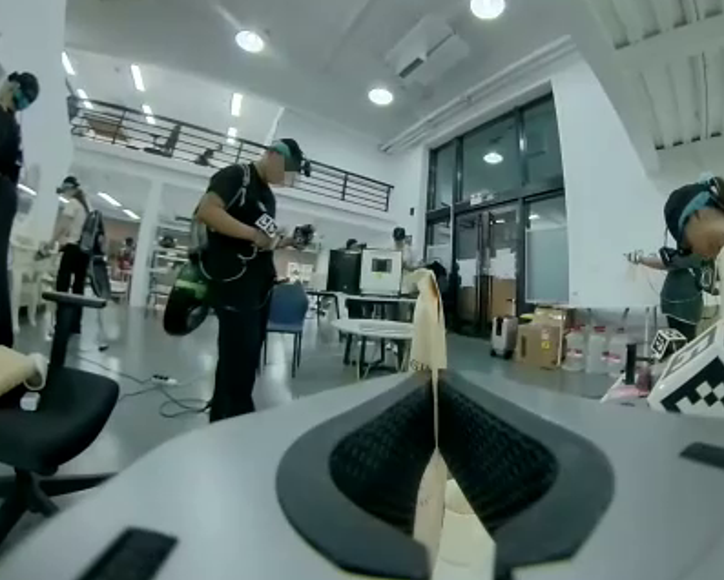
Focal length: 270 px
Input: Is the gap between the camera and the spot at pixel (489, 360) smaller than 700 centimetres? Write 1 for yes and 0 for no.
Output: 1
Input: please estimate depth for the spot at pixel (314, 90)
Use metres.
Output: Around 5.387 metres.
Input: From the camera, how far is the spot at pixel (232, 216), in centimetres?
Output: Around 130.4 centimetres.
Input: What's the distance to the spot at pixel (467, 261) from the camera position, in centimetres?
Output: Around 493.8 centimetres.
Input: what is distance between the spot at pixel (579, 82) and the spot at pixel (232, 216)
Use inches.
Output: Around 185.8 inches.
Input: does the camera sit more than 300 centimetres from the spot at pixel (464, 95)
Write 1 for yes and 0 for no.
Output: 1
